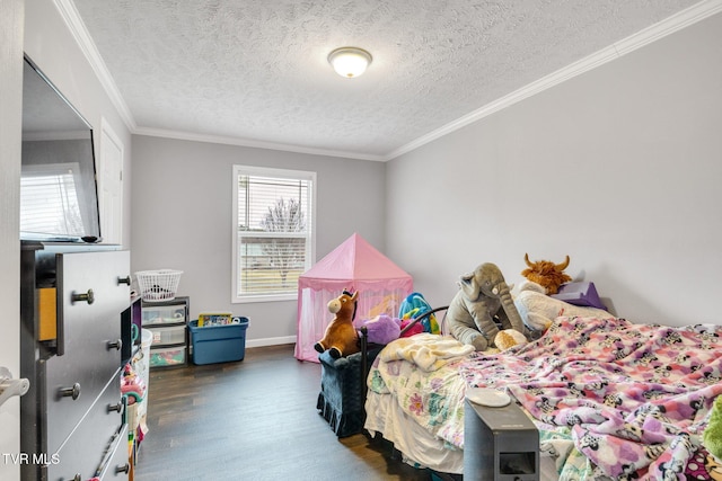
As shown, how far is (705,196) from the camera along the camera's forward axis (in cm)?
184

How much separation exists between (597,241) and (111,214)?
3.75 metres

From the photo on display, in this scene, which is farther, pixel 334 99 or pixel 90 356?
pixel 334 99

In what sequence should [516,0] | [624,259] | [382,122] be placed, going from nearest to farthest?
[516,0] < [624,259] < [382,122]

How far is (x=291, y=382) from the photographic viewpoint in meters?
3.20

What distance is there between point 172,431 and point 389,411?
1484mm

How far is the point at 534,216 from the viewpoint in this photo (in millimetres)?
2768

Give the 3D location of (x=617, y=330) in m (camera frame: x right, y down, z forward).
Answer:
(1.38, 0.49, 1.90)

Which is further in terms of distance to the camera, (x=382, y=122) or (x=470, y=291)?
(x=382, y=122)

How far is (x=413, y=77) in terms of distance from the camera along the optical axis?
260cm

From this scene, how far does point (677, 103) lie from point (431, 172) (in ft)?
7.36

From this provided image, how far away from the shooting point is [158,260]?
3.85 meters

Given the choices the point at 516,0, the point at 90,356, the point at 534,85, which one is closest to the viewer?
the point at 90,356

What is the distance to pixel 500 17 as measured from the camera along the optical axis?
191cm

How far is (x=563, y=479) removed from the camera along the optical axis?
3.61 feet

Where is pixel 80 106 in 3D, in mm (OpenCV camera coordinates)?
(-1712, -820, 2148)

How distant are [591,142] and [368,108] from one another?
1.79 m

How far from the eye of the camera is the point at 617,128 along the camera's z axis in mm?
2234

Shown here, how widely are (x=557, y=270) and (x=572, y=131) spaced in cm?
100

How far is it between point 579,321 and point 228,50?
2688 millimetres

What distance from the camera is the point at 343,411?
2.28 metres

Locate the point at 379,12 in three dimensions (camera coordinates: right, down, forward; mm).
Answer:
(99, -1215, 1876)

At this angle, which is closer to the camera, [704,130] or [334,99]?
[704,130]
